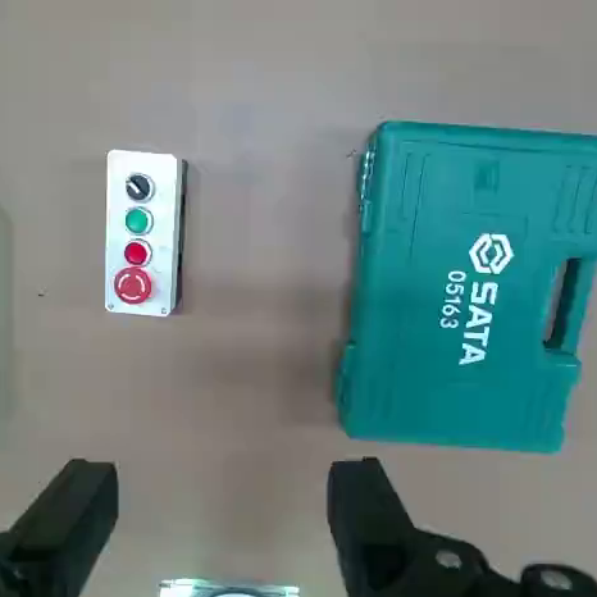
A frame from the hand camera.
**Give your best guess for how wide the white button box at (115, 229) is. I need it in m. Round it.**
0.08 metres

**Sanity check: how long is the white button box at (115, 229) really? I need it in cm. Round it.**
17 centimetres

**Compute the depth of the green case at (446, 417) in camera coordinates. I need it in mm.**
551 millimetres

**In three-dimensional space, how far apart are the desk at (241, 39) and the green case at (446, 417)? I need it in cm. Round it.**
47 centimetres

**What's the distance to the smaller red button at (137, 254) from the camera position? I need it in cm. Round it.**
51 centimetres

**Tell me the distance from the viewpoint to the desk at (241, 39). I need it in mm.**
530 millimetres

